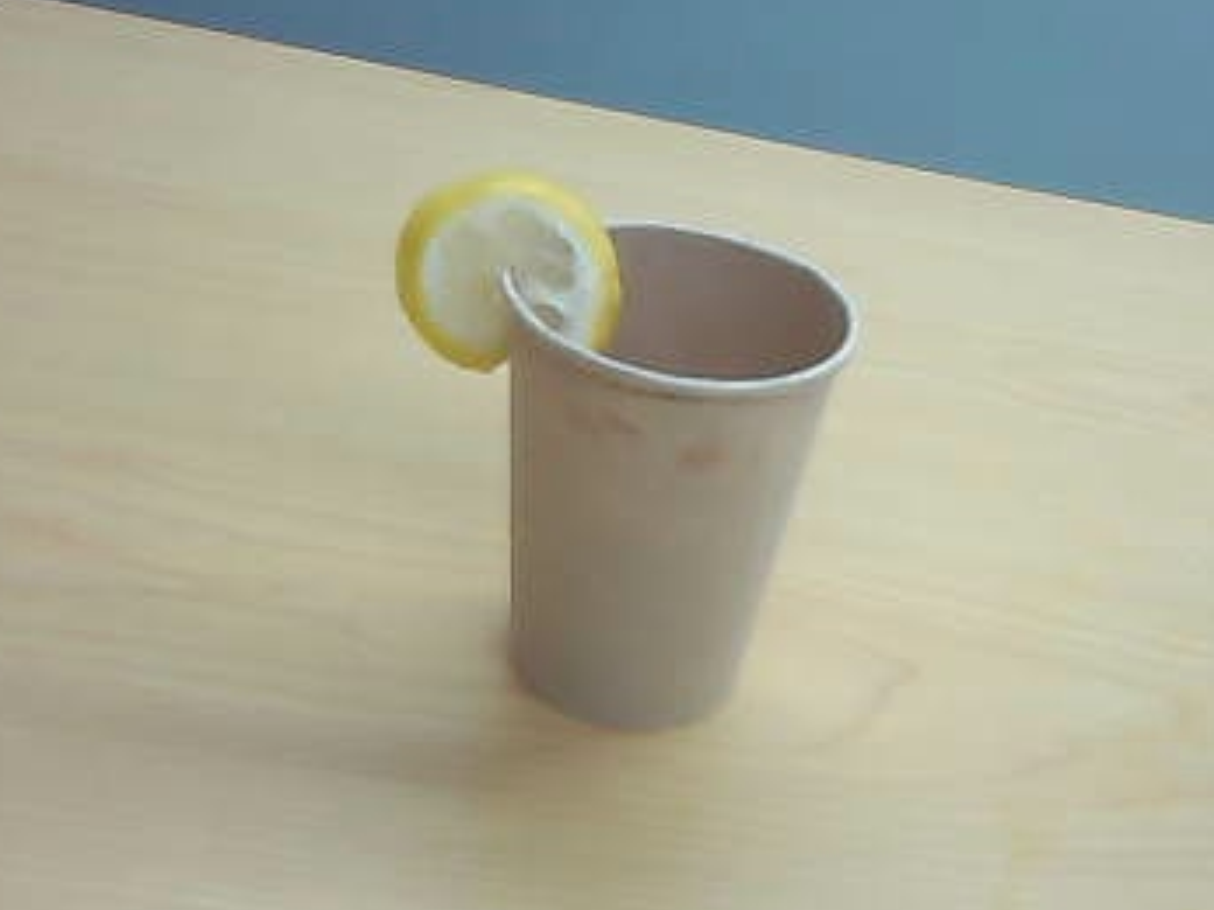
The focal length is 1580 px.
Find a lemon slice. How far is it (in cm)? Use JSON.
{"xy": [512, 267], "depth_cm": 31.9}
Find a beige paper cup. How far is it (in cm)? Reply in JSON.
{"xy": [666, 474], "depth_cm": 30.6}
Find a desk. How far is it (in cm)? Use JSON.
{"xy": [89, 670], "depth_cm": 33.2}
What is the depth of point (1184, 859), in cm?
34.7
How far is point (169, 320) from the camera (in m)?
0.47
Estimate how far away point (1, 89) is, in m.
0.59
